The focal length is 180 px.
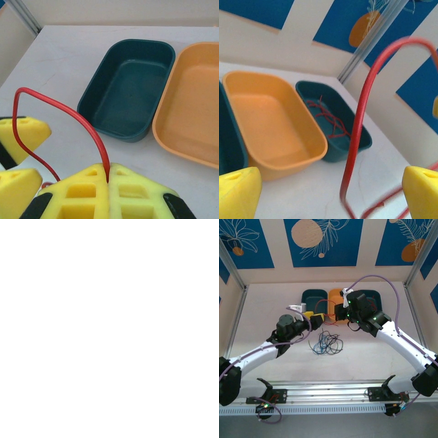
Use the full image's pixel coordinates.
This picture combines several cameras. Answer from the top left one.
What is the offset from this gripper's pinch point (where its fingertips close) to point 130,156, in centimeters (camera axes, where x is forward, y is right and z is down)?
(27.9, 4.4, 6.3)

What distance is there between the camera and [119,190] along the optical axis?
71 millimetres

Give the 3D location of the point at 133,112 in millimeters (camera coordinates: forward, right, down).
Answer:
(414, 55, 7)

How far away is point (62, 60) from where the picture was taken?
587 mm

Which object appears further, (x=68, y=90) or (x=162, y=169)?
(x=68, y=90)

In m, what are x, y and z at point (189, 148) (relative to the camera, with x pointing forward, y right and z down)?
(0.341, 0.152, 0.075)

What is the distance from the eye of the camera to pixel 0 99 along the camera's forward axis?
0.594m

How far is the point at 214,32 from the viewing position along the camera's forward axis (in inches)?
17.77

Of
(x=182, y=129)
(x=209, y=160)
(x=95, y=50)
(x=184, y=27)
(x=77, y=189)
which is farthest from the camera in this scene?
(x=95, y=50)

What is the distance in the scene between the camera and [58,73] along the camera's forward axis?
56.4cm

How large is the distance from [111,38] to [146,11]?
0.128 meters

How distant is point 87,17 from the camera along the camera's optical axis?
615mm

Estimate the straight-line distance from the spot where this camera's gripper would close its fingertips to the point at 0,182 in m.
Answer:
0.075

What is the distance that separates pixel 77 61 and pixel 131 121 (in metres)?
0.277

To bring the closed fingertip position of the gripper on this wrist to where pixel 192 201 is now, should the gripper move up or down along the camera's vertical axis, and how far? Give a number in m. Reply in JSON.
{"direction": "down", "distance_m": 0.123}

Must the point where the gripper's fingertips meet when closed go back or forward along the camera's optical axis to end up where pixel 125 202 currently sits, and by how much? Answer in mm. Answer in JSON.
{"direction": "back", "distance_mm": 34}

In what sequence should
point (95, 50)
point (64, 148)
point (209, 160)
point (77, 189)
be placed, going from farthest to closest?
point (95, 50), point (64, 148), point (209, 160), point (77, 189)

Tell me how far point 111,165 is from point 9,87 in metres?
0.634

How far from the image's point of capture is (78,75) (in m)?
0.531

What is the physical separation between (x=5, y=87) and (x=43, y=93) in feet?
0.610

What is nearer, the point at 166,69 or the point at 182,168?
the point at 182,168

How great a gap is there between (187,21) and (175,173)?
15.80 inches

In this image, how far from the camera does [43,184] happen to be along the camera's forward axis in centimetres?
39.5

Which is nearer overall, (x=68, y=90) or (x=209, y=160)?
(x=209, y=160)

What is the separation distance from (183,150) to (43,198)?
33.0 cm

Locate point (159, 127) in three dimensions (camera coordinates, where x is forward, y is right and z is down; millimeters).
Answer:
(348, 96, 35)

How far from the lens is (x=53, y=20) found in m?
0.690
